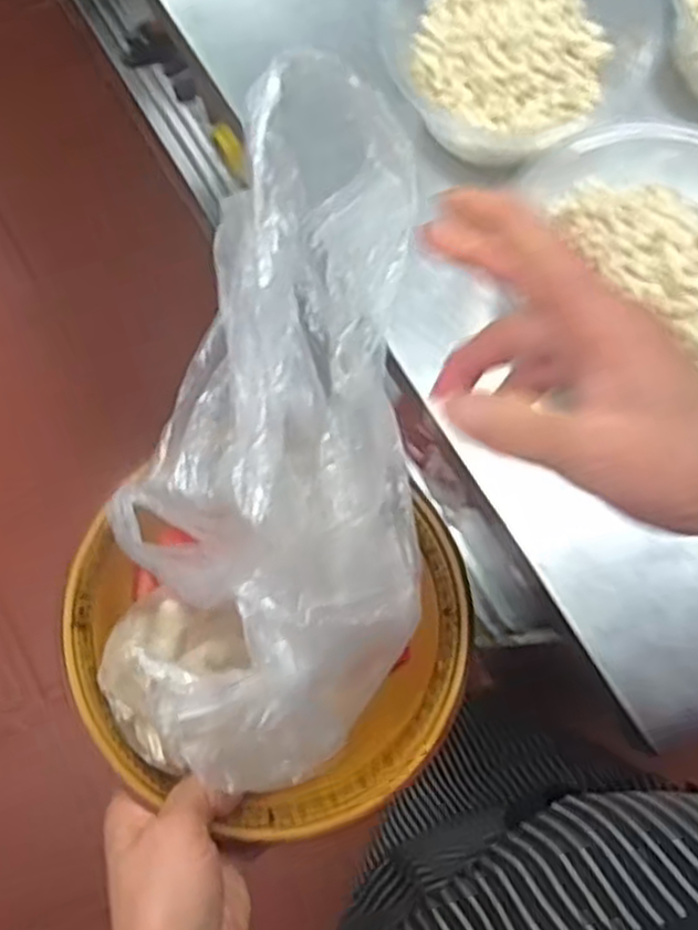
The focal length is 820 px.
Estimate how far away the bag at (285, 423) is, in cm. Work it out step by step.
Opposite edges: (280, 57), (271, 790)
Real size ~ 28.7 cm
Size in the image = sqrt((280 - 271)**2 + (790 - 57)**2) = 733 px
Distance from the camera = focal length * real size / size in the image = 820 * 28.7 / 733 = 32.1 cm
